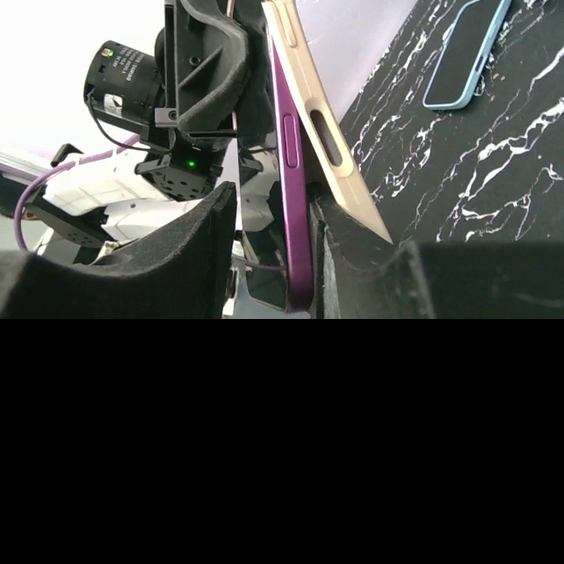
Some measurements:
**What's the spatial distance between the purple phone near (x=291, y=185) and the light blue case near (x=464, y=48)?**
Around 42.3 cm.

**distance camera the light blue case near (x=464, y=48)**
Around 45.3 cm.

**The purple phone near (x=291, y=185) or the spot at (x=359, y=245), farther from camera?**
The purple phone near (x=291, y=185).

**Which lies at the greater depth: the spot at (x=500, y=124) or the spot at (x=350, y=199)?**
The spot at (x=500, y=124).

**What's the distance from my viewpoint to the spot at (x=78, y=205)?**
Around 46.4 cm.

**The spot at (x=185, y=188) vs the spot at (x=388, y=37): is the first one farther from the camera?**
No.

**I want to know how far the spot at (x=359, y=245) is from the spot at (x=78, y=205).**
Around 46.5 cm.

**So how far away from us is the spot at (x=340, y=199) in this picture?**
Around 11.4 cm.

